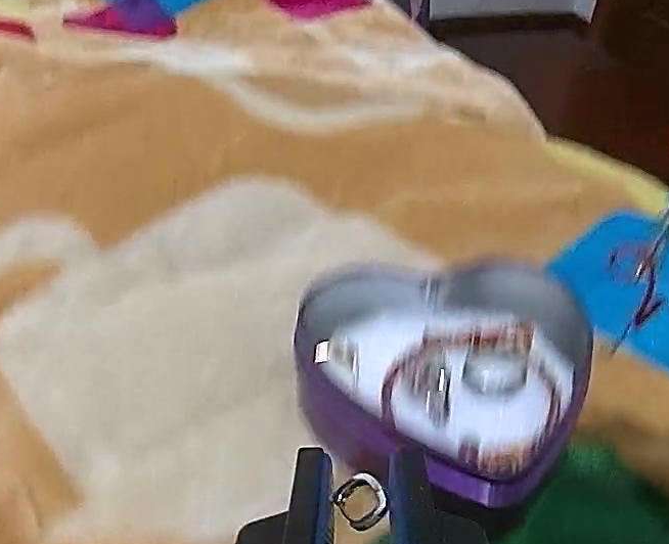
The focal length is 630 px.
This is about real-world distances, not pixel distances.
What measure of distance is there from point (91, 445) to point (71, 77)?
0.22m

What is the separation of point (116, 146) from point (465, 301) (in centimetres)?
17.9

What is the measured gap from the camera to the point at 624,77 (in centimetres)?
190.4

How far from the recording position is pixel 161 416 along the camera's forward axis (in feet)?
0.68

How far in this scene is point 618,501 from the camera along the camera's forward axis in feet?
0.59

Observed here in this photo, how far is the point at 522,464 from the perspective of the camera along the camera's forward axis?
15.8 centimetres

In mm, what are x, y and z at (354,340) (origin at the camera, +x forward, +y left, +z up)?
(215, -7, -23)

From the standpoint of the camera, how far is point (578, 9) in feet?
6.74

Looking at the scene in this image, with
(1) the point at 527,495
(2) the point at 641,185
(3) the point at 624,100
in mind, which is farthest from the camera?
(3) the point at 624,100

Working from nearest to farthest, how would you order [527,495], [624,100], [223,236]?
[527,495]
[223,236]
[624,100]

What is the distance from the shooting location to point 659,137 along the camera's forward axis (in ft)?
5.39

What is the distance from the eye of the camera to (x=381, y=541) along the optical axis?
0.574ft

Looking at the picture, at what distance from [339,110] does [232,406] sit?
0.643 ft

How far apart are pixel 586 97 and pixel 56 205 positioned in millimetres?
1802

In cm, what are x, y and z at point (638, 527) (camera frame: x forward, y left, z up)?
(17.4, -9.8, -8.1)

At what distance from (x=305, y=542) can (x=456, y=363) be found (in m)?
0.13

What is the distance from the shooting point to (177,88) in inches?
12.81

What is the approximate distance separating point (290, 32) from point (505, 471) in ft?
1.86

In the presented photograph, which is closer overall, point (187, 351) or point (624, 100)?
point (187, 351)

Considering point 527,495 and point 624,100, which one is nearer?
point 527,495

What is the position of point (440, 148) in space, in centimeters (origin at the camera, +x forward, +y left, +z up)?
(33.4, -5.7, 6.7)

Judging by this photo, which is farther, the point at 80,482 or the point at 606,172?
the point at 606,172

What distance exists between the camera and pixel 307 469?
0.371 feet
